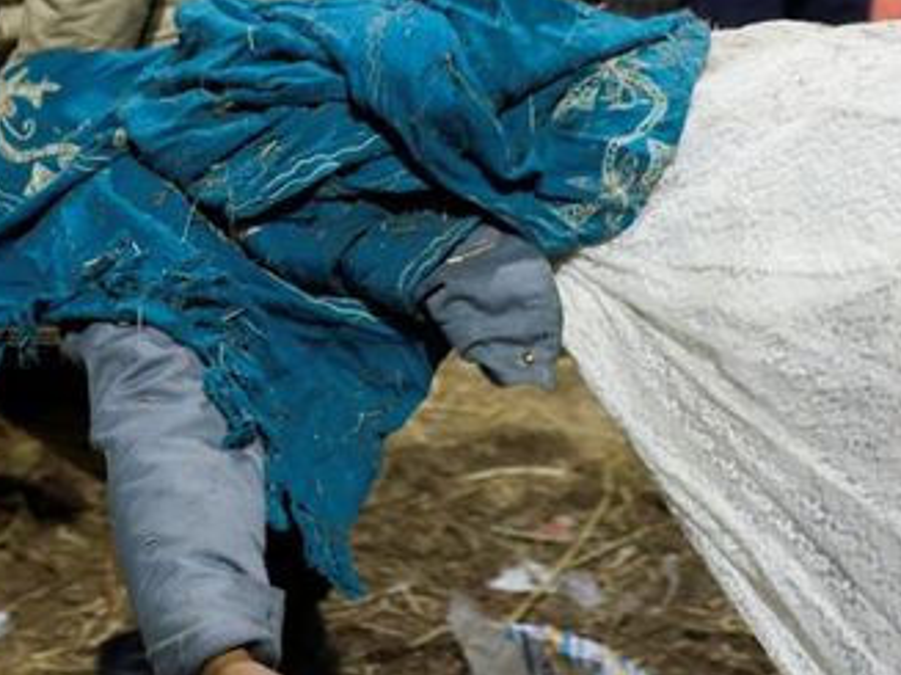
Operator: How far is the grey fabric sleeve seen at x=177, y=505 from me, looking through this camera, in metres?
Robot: 1.383 metres
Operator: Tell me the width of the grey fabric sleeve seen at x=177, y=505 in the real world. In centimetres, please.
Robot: 11.4 centimetres
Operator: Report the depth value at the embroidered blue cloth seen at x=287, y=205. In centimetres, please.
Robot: 158.2 centimetres
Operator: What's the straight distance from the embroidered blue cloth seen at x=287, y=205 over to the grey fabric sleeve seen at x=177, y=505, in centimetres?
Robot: 29.8 centimetres
